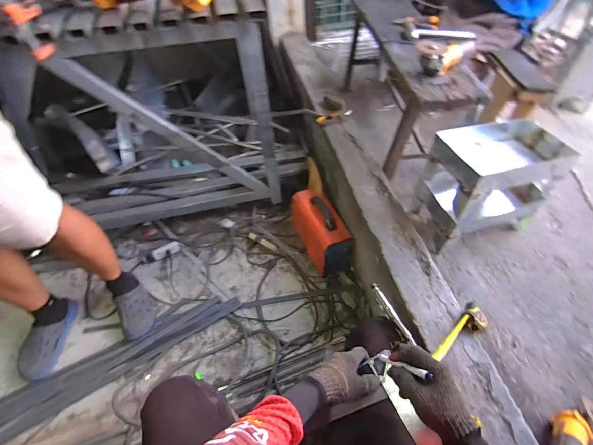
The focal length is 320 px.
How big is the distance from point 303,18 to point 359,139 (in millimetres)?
980

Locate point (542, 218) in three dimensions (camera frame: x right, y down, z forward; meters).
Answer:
(0.931, -0.014, 1.135)

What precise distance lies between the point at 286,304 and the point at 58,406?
798mm

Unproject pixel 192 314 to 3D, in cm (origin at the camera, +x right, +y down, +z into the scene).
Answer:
(-39.1, 35.6, 124.8)

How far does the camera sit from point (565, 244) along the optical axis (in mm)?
1070

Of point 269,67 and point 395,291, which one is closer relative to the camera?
point 395,291

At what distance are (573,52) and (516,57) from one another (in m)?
0.512

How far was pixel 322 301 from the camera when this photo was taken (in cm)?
123.4

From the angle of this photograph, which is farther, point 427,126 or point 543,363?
point 427,126

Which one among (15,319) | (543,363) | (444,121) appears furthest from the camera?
(444,121)

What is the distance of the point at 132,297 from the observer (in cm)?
126.5

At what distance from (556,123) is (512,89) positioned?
0.497 metres

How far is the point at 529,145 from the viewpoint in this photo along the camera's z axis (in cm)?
100.9

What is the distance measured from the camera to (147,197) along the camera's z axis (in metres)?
1.534

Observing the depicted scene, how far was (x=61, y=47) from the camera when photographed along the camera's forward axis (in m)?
0.885

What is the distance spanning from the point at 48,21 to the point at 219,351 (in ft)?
3.517

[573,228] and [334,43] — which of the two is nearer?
[573,228]

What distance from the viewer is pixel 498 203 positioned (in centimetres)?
111.9

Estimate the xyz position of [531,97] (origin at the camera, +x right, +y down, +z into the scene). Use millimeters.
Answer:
(918, -484, 1193)

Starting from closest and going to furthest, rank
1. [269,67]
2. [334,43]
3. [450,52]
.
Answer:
[450,52] < [269,67] < [334,43]

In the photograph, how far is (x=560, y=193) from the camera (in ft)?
3.862

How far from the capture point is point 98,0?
898 millimetres

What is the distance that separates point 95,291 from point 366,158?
1.169 metres
